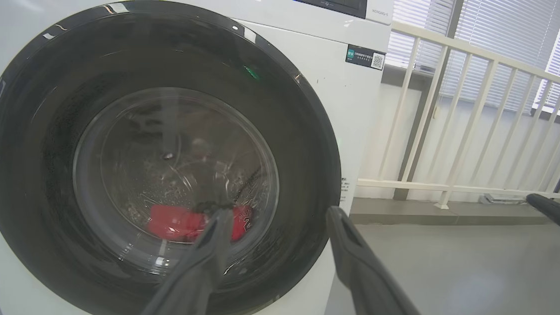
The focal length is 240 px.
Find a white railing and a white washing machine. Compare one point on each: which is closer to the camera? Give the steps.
White railing: at (480, 186), depth: about 180.2 cm
White washing machine: at (157, 111), depth: about 35.4 cm
Comparison: 35.4 < 180.2
Closer: white washing machine
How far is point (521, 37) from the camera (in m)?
1.469
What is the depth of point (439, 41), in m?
1.218
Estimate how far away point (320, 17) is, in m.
0.333
